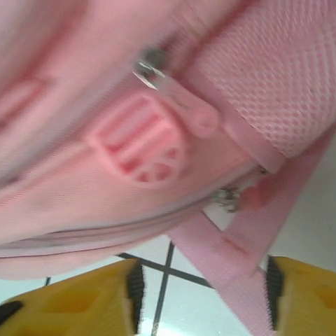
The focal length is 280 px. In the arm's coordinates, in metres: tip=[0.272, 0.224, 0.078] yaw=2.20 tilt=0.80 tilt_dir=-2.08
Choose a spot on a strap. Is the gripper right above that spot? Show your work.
Strap: at (234, 260)
Where the gripper would land: (252, 259)
Gap right in the picture ≈ -0.011 m
Gap up in the picture ≈ -0.001 m
Picture right, in the arm's axes = (cos(yaw), sin(yaw)) = (cos(2.20), sin(2.20)) = (-0.589, 0.808)
Picture up, in the arm's axes = (-sin(yaw), cos(yaw)) = (-0.808, -0.589)
Move = gap right × picture right + gap up × picture up = -0.011 × (-0.589, 0.808) + (-0.001) × (-0.808, -0.589) = (0.007, -0.008) m
Target = tip + move = (0.272, 0.224) + (0.007, -0.008) = (0.279, 0.216) m
Length of the move = √(0.007² + (-0.008)²) = 0.011 m
Lined up (within 0.02 m)? 0.011 < 0.02, so yes
